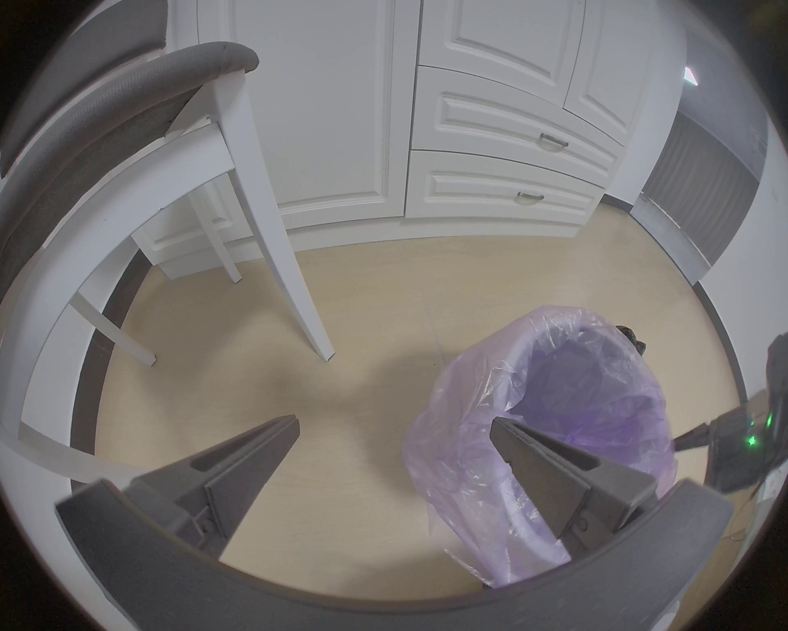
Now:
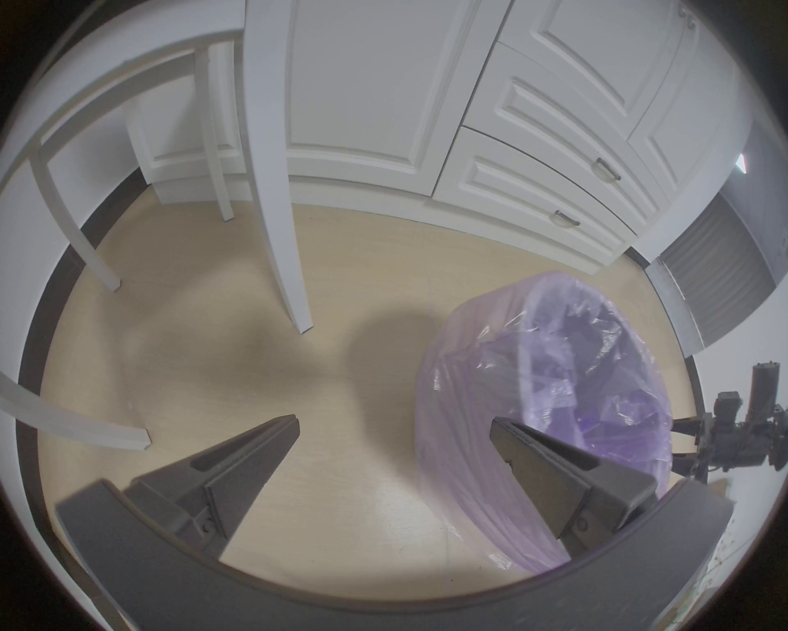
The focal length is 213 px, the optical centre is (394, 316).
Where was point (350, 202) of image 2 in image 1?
[337, 240]
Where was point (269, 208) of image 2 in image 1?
[287, 277]
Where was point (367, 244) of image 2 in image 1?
[361, 272]
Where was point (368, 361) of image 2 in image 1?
[386, 369]
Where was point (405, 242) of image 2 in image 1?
[393, 261]
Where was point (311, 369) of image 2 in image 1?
[342, 386]
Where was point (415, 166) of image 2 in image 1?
[382, 196]
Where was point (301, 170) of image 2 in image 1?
[291, 224]
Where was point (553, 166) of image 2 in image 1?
[501, 157]
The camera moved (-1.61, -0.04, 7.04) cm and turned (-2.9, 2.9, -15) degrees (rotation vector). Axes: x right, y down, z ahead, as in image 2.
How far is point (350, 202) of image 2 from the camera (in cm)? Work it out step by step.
Match in image 1: (337, 240)
Lens distortion: too large to triangulate
Depth ≈ 48.6 cm
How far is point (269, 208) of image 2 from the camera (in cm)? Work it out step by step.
Match in image 1: (287, 277)
Lens distortion: too large to triangulate
Depth ≈ 14.0 cm
